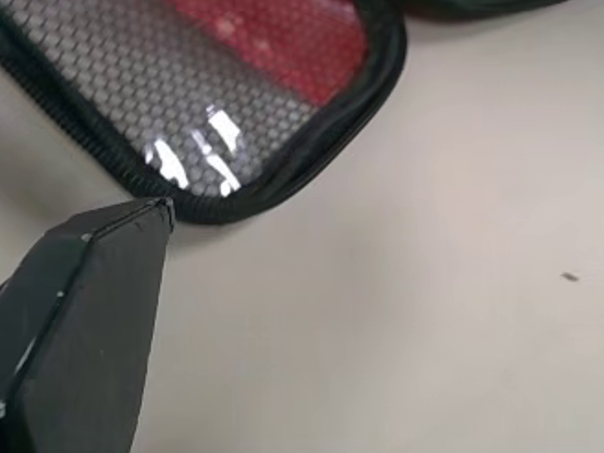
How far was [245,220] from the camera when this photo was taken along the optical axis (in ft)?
0.59

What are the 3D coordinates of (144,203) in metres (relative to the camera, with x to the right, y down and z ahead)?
(-0.022, -0.003, 0.101)

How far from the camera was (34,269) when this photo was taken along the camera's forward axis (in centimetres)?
7.5

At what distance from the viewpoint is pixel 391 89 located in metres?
0.21

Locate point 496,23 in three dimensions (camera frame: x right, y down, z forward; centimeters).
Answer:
(6.8, -7.1, 24.3)

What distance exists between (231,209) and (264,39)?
5.5cm

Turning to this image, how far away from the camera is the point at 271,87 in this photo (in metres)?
0.19

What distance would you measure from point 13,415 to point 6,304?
1.3 cm

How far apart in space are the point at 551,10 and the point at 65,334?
23.4 cm

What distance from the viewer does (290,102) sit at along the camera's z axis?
0.19 meters

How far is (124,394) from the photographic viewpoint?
0.281 feet

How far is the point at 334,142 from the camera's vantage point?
19.3 cm

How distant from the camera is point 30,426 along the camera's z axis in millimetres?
63

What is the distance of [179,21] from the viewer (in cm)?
18.9

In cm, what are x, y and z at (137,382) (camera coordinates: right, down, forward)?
(-2.0, 1.9, 9.1)
